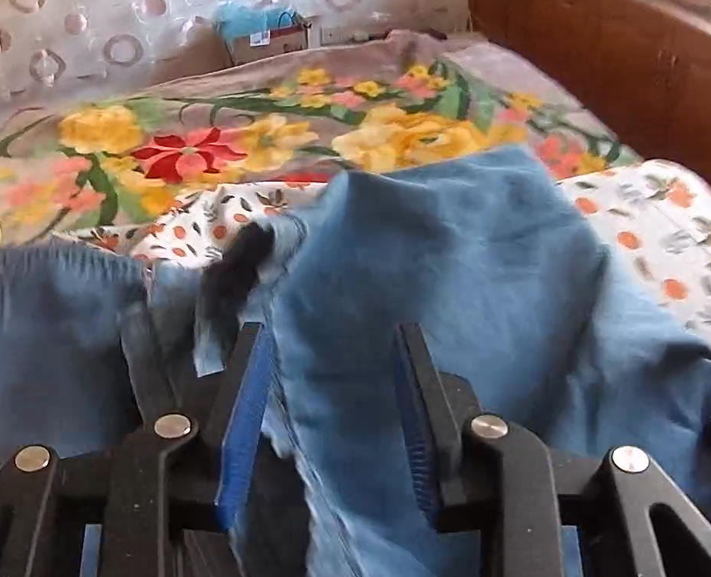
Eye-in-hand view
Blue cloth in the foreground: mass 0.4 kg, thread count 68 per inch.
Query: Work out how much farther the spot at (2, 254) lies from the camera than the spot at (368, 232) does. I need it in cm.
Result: 3.0cm
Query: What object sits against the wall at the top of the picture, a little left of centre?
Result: A cardboard box
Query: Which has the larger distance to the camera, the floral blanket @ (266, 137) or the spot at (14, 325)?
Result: the floral blanket @ (266, 137)
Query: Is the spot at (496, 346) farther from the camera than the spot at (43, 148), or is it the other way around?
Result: the spot at (43, 148)
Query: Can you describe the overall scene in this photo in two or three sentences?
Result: A black two-jawed gripper with blue inner pads reaches toward crumpled blue clothing. The clothing lies on patterned bedding, including a cover with large yellow, red and pink flowers. A patterned wall is in the background, with brown wood at the upper right.
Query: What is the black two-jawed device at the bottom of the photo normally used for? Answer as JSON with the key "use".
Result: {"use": "grasping and holding objects"}
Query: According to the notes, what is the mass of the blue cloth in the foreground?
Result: The blue cloth has a mass of 0.4 kg.
